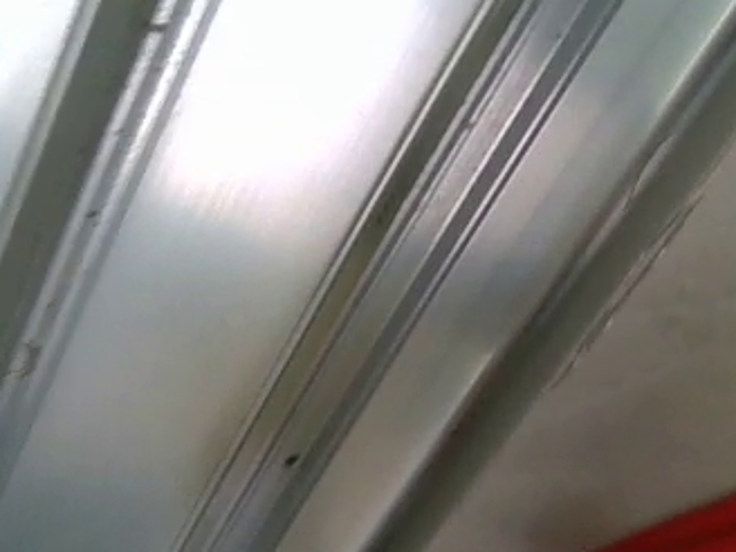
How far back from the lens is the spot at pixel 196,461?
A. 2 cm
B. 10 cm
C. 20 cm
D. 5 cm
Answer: B
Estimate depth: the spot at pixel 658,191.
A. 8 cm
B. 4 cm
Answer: A
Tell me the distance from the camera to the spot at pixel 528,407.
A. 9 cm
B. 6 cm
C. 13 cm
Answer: A
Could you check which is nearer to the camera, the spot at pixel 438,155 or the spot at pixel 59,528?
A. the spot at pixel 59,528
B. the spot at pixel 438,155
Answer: B
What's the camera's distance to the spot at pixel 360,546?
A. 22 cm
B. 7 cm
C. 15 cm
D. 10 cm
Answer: D
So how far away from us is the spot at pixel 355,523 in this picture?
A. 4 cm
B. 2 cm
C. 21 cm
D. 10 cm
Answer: D
